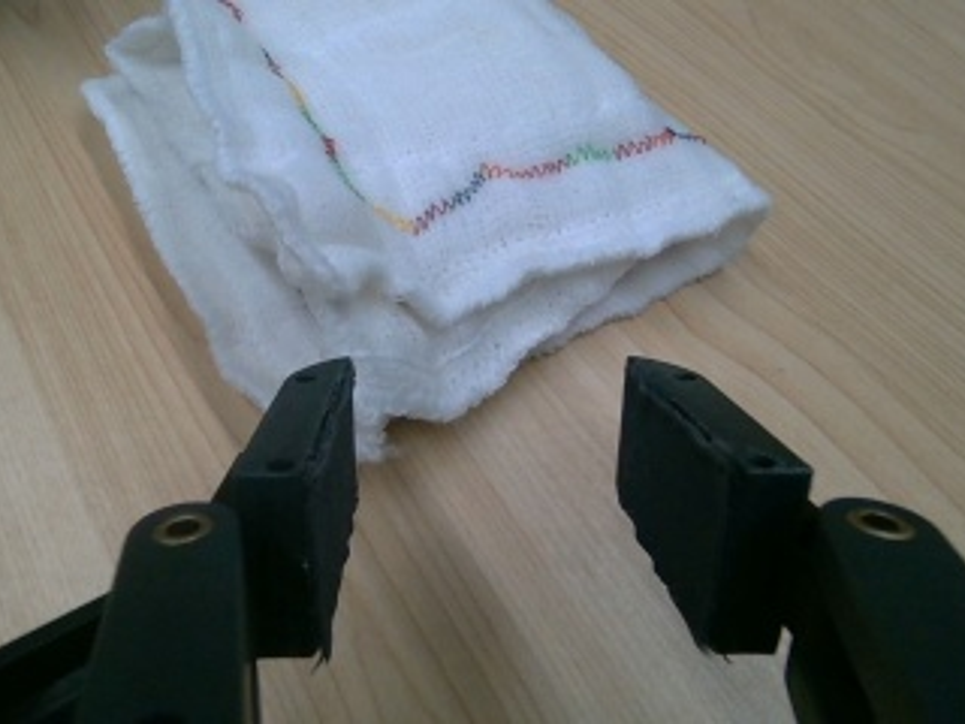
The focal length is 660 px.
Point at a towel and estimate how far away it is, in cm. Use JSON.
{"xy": [426, 197], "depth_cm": 15.3}
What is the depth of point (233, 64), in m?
0.158
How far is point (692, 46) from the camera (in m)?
0.234
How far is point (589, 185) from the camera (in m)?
0.160
